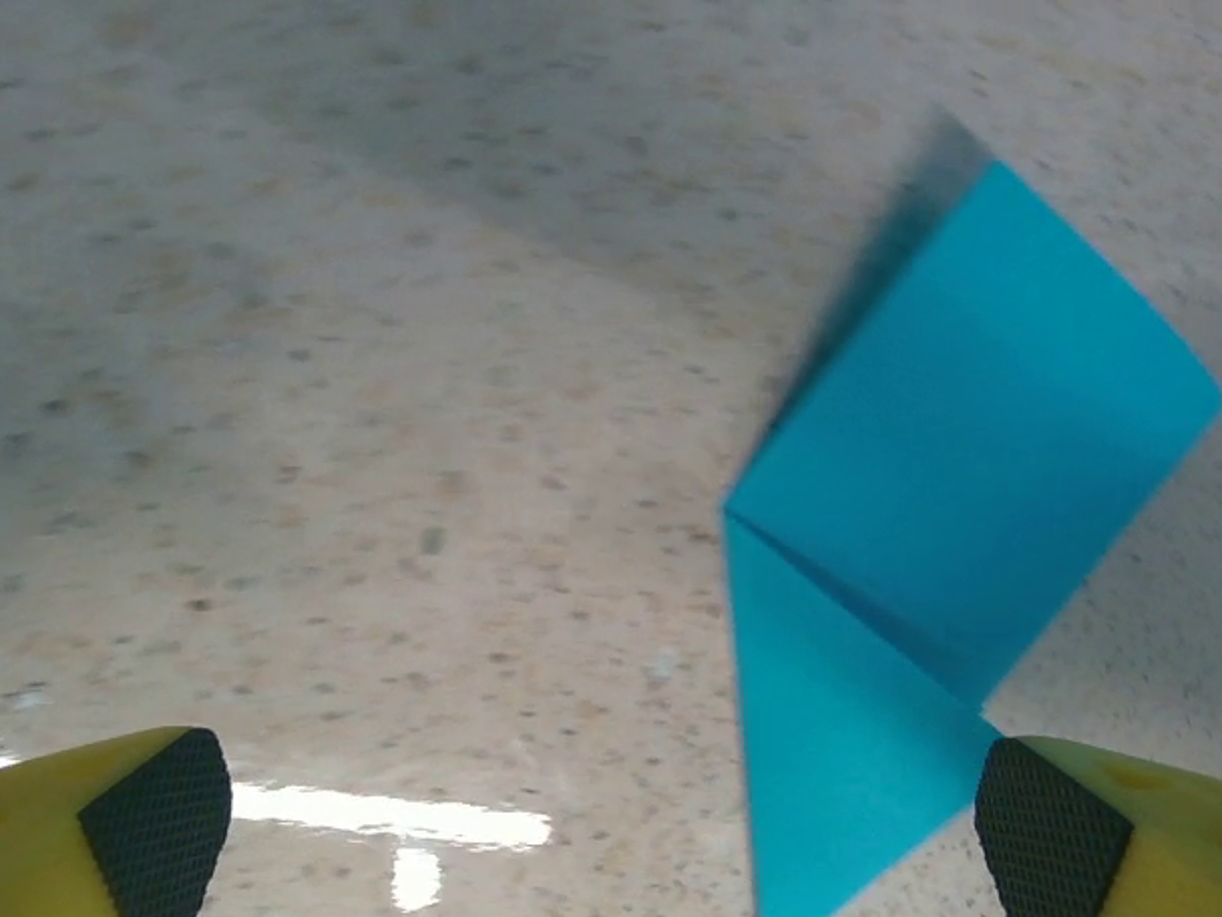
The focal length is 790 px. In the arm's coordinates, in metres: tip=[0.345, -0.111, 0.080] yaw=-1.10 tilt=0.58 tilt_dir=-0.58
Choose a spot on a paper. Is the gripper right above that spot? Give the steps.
Paper: at (1013, 401)
Spot straight below the gripper: (429, 600)
Error right in the image ≈ 0.138 m
Error up in the image ≈ 0.034 m
Image right, in the arm's axes = (cos(yaw), sin(yaw)) = (cos(-1.10), sin(-1.10)) = (0.454, -0.891)
Image up, in the arm's axes = (-sin(yaw), cos(yaw)) = (0.891, 0.454)
Move = error right * image right + error up * image up = 0.138 * (0.454, -0.891) + 0.034 * (0.891, 0.454) = (0.093, -0.108) m
Goal = tip + move = (0.345, -0.111) + (0.093, -0.108) = (0.438, -0.219) m
Length of the move = sqrt(0.093^2 + (-0.108)^2) = 0.143 m
Lined up (within 0.02 m)? 0.143 >= 0.02, so no
